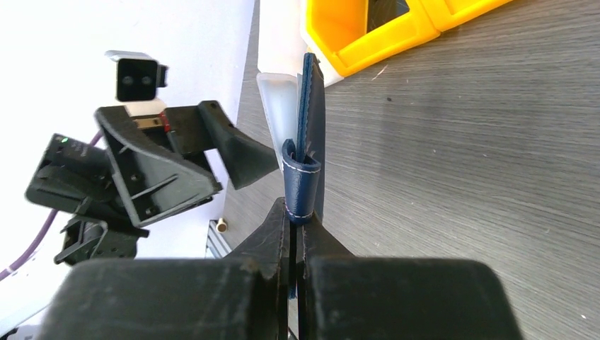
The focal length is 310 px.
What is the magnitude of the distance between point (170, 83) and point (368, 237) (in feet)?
1.85

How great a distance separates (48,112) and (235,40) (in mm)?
405

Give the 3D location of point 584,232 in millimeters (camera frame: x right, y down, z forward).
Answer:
(171, 37, 183)

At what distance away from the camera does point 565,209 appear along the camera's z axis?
19.1cm

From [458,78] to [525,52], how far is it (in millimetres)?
50

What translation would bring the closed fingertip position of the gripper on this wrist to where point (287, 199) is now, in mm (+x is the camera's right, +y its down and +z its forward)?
(-2, -7, -40)

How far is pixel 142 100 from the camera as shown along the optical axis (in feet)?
0.98

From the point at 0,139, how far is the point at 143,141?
53.5cm

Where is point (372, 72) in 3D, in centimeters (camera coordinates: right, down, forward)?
(7.9, -11.0, 34.3)

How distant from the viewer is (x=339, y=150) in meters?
0.38

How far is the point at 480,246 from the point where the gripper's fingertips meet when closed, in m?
0.17

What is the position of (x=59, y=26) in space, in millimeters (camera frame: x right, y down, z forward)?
(-444, -264, 554)

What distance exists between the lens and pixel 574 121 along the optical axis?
190 mm

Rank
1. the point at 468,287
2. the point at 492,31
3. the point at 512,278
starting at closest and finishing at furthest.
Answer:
the point at 468,287
the point at 512,278
the point at 492,31

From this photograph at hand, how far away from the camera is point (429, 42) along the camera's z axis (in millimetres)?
282

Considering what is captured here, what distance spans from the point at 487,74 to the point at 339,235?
23.0 cm

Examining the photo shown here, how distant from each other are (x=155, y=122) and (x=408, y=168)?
0.24 metres

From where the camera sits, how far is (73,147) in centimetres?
29.2

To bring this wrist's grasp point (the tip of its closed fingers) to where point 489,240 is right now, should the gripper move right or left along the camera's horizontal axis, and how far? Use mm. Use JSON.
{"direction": "right", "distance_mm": 145}

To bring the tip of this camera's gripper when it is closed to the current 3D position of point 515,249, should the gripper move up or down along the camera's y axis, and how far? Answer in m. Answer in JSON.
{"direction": "down", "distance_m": 0.039}

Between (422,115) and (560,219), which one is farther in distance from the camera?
(422,115)

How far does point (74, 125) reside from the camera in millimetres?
604

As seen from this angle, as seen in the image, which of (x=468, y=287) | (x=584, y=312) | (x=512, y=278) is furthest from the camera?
(x=512, y=278)

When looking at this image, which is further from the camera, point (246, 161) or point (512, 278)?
point (246, 161)

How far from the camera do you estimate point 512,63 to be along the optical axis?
22.2 cm

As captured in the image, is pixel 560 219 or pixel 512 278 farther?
pixel 512 278

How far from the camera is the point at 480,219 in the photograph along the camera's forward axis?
0.23m
